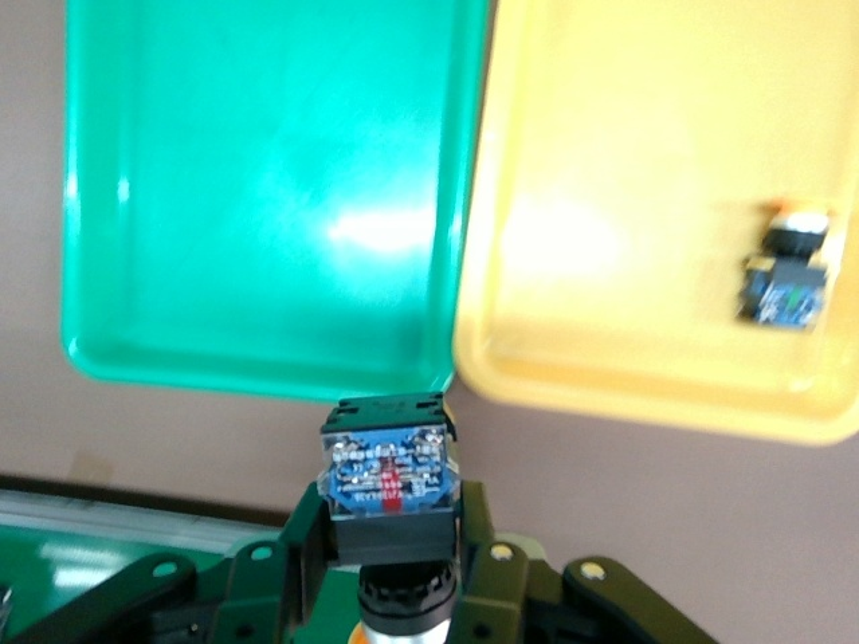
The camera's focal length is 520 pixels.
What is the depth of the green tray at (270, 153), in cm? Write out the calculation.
True span: about 25.1 cm
Edge pixels: (65, 194), (468, 201)
Span in the image = sqrt((468 - 65)^2 + (201 - 194)^2) = 403 px
Depth = focal length * true span / span in the image = 520 * 25.1 / 403 = 32.4 cm
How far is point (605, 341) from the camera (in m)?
0.343
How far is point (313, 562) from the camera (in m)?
0.133
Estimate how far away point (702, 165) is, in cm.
32.9
